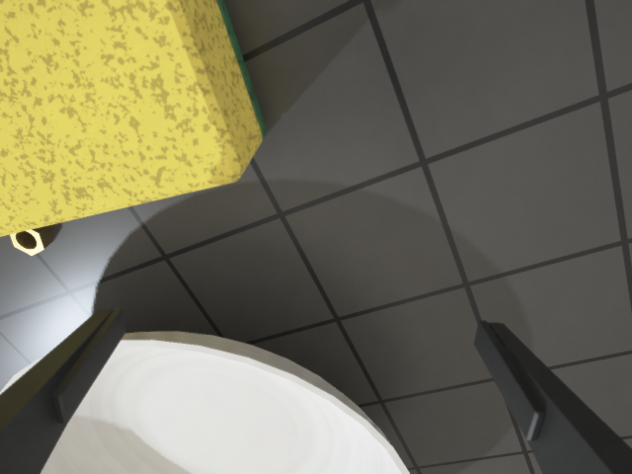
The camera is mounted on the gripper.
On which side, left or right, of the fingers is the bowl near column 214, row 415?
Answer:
Left.
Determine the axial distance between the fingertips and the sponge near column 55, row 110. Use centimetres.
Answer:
Looks like 1.8cm.
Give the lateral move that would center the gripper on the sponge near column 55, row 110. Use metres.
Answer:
About 0.062m to the left.
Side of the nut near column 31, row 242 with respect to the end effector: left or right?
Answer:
My answer: left.
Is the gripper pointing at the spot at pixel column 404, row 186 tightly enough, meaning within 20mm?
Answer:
no
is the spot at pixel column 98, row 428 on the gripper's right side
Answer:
no
